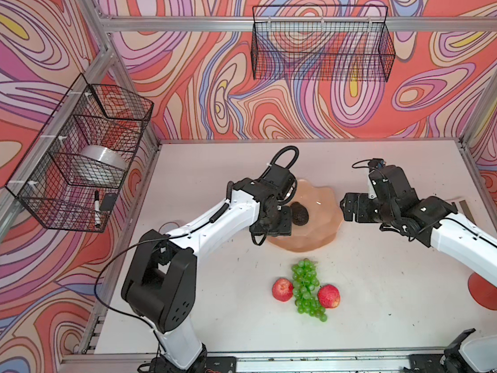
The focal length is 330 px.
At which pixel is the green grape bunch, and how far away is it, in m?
(305, 279), 0.845 m
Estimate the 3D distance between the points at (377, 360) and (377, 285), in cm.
18.2
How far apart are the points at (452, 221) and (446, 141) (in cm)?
84.0
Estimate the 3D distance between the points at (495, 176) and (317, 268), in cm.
70.2
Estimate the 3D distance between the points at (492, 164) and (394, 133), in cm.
35.3
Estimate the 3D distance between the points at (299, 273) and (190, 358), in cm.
32.3
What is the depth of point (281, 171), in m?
0.721
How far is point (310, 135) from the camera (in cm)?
127.8
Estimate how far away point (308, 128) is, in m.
1.251
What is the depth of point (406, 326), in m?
0.828
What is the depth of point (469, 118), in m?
1.224
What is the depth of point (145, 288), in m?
0.475
